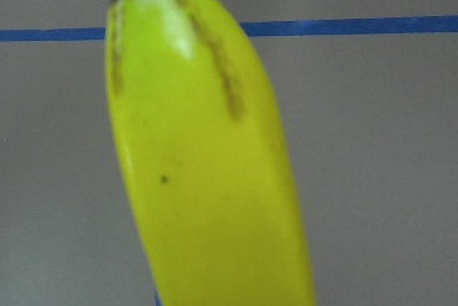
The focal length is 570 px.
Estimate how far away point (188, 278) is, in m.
0.115
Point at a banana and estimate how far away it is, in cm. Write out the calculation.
Position in the image: (192, 103)
Edge pixels: (126, 189), (287, 154)
Size in the image = √((287 − 126)² + (189 − 154)²) = 165 px
Physical size ≈ 3.4 cm
Depth = focal length × physical size ÷ size in the image = 570 × 3.4 ÷ 165 = 11.7 cm
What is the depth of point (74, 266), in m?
0.499
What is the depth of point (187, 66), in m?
0.108
